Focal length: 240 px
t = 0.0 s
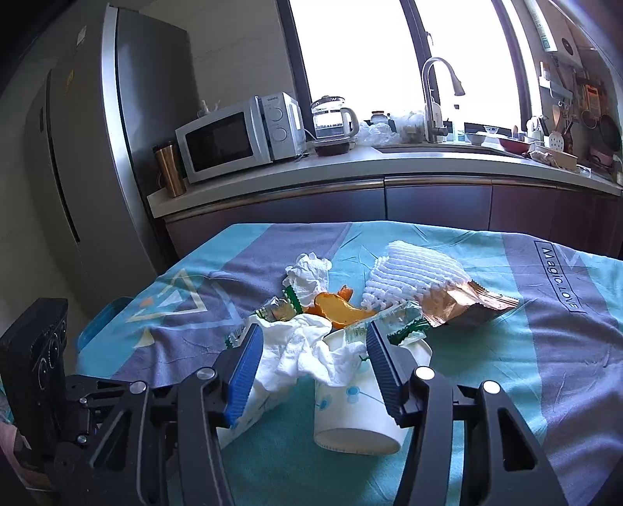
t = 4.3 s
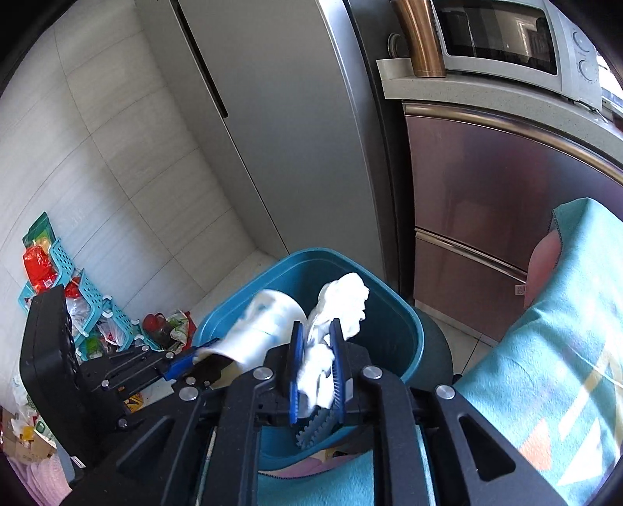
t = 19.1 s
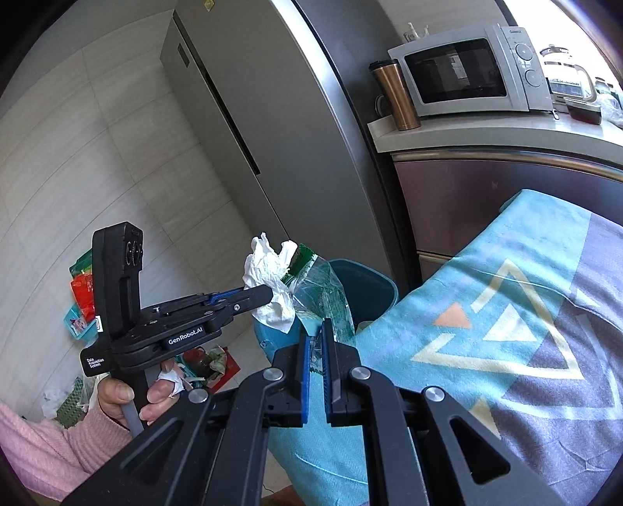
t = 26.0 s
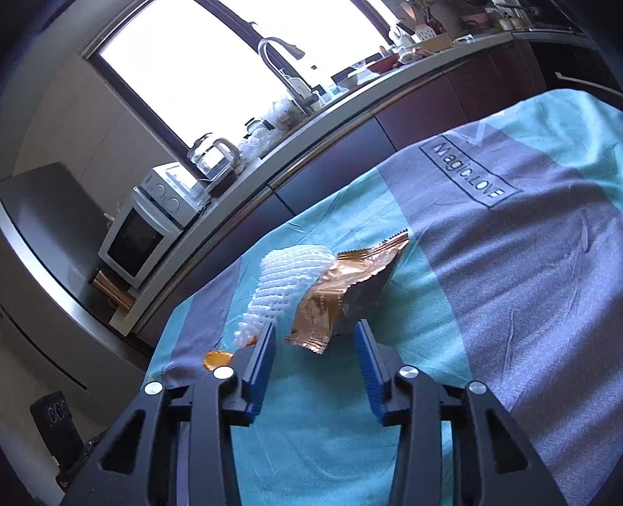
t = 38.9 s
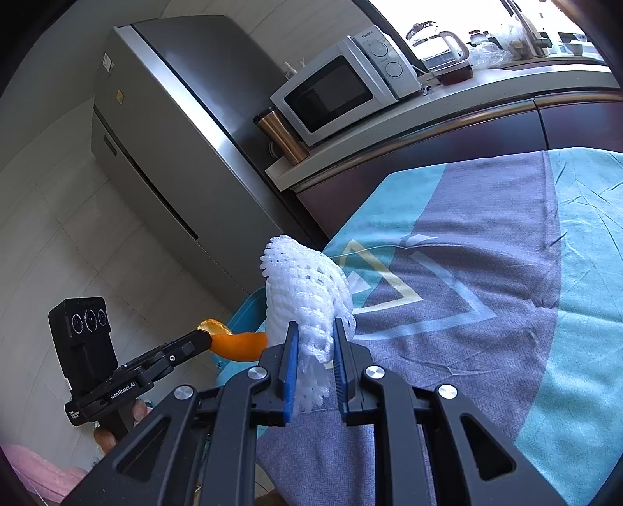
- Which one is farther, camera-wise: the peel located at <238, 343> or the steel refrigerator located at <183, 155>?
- the steel refrigerator
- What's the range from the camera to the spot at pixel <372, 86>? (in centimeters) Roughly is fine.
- 50 cm
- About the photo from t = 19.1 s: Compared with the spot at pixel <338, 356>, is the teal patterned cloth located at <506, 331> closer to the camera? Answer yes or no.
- no
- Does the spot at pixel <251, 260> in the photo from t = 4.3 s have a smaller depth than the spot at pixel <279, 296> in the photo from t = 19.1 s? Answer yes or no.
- no
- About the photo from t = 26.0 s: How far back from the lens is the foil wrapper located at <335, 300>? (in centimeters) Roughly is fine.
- 15 cm
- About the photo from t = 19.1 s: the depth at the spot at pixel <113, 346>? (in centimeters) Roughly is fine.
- 12 cm
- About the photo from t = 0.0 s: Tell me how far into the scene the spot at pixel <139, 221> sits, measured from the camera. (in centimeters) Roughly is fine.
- 64 cm
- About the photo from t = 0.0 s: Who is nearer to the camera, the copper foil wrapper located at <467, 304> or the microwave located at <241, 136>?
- the copper foil wrapper
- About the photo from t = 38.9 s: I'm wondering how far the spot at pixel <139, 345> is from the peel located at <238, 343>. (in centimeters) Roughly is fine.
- 136 cm
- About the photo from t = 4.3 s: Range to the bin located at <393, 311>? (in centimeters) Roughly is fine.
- 21 cm
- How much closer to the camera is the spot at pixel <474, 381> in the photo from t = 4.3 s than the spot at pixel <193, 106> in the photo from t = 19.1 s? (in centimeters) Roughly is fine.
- 76 cm
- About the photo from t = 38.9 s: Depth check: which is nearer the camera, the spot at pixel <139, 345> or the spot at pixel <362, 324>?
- the spot at pixel <362, 324>
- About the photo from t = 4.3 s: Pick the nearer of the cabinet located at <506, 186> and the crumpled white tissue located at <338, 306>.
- the crumpled white tissue
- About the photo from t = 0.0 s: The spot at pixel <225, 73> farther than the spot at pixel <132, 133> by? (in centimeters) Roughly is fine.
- 30 cm
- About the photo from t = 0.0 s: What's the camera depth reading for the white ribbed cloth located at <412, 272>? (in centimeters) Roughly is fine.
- 22 cm
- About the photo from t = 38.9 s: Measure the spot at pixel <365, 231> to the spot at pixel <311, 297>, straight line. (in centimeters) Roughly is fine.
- 22 cm
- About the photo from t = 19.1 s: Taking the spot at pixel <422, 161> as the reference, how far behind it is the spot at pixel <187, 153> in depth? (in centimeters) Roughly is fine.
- 58 cm
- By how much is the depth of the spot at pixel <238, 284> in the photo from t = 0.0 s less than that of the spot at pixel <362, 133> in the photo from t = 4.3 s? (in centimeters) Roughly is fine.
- 8 cm
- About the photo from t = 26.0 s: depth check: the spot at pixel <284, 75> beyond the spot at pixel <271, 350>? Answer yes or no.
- yes
